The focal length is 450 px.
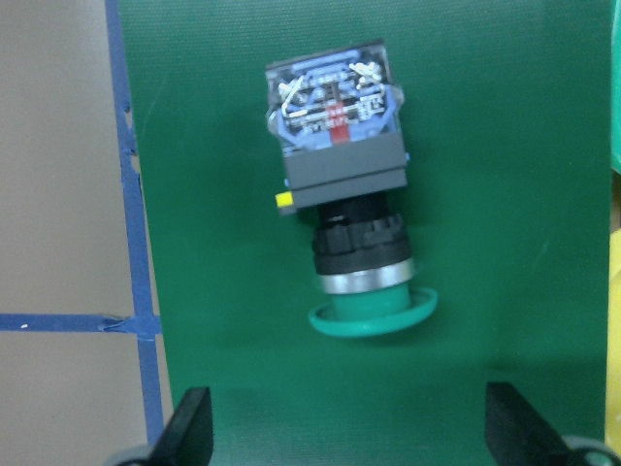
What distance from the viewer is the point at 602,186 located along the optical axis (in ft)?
0.450

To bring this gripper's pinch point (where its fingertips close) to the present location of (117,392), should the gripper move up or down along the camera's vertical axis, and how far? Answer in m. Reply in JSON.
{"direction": "down", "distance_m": 0.028}

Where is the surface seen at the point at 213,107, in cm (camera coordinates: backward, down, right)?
(-14.4, -3.9, -3.3)

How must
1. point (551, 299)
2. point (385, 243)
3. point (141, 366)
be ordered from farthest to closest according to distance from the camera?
point (141, 366) → point (551, 299) → point (385, 243)

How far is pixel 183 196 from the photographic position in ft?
0.490

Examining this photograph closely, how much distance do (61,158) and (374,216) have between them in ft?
0.590

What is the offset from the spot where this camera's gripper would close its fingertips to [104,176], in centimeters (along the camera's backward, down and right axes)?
(-6.5, -8.7, -11.7)

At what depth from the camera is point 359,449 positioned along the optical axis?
158 mm

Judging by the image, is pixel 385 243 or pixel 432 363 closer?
pixel 385 243

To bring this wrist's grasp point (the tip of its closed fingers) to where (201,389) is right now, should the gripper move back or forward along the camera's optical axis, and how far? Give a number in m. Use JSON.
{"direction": "back", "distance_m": 0.019}

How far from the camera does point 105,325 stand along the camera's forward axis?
0.777 ft

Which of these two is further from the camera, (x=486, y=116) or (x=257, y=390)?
(x=257, y=390)

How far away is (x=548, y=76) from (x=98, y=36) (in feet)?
0.647

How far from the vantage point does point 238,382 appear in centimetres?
15.8

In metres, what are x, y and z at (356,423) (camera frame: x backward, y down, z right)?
(-0.157, 0.068, 0.014)

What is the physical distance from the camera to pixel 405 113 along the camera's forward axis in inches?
5.51

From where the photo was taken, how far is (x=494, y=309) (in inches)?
5.75

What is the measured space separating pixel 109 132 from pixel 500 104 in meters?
0.180

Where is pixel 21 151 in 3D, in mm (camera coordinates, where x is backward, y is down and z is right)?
(-227, -40, -150)

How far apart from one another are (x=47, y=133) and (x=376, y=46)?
0.183m

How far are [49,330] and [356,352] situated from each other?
181 millimetres

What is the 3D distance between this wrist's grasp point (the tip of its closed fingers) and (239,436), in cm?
4.1

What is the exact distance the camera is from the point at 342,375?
0.154 meters

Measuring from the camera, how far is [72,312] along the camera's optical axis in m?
0.238

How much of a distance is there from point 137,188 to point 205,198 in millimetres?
92

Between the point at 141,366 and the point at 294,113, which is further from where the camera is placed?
the point at 141,366

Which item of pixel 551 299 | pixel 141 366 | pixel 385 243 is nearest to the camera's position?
pixel 385 243
